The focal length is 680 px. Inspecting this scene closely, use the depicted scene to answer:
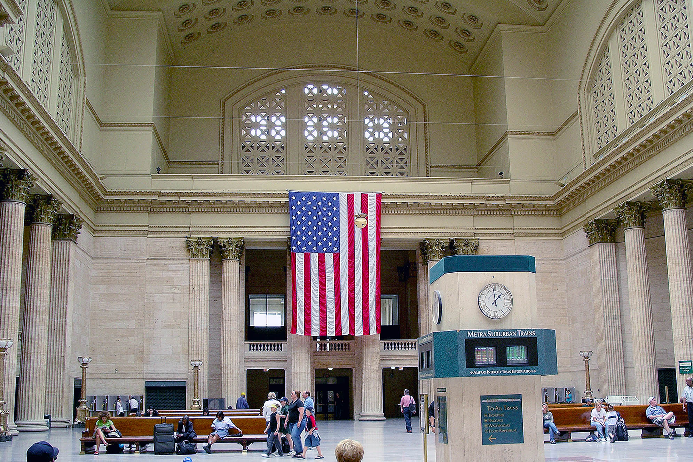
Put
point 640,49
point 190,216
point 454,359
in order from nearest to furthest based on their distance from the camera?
point 454,359, point 640,49, point 190,216

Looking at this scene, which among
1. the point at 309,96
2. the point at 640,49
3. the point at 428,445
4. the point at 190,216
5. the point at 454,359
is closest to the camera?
the point at 454,359

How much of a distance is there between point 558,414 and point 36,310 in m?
16.1

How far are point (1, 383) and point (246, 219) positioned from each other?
12.2m

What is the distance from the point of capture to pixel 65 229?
79.7 ft

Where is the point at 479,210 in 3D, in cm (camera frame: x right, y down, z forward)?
(568, -88, 2909)

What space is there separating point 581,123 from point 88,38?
771 inches

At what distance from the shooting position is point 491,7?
99.0 feet

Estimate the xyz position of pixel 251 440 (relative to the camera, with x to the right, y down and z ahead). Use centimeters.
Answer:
(-215, 476, 1548)

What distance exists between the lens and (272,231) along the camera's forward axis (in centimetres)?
2820

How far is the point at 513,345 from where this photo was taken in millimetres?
9961

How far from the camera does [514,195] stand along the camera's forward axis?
28812 mm

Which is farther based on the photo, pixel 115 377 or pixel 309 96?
pixel 309 96

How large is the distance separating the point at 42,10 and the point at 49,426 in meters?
13.6

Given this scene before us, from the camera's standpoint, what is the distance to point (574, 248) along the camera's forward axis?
28000mm

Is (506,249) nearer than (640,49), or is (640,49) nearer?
(640,49)

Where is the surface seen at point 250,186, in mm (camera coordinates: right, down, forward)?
(-4037, -1879, 28703)

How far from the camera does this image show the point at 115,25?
29.1 m

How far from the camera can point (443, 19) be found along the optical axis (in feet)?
106

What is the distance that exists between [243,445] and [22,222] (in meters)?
9.99

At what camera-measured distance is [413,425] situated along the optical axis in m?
25.3

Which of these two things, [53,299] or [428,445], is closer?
[428,445]

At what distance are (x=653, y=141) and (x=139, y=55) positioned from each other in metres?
20.4
